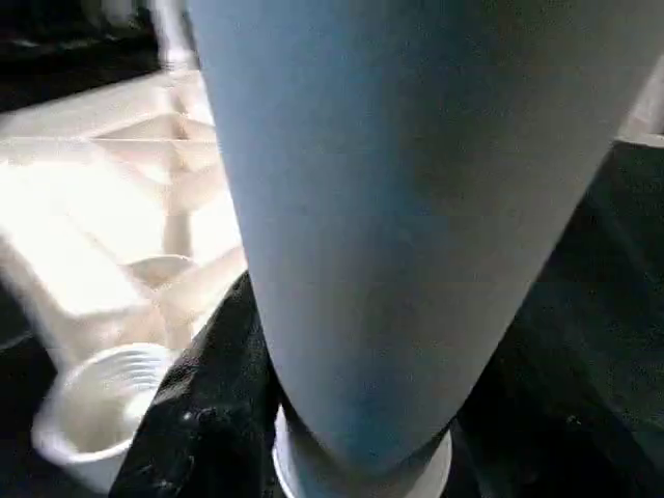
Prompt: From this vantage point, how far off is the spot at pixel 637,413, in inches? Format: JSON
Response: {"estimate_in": 8}

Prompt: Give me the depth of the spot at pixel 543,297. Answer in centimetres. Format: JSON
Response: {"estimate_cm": 27}

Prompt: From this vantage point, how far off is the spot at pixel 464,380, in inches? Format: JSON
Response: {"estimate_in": 3}

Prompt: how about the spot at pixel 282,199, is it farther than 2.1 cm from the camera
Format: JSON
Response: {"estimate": true}

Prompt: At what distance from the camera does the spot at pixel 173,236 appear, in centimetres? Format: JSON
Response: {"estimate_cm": 32}

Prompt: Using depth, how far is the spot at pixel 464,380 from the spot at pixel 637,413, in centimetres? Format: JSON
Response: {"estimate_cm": 19}

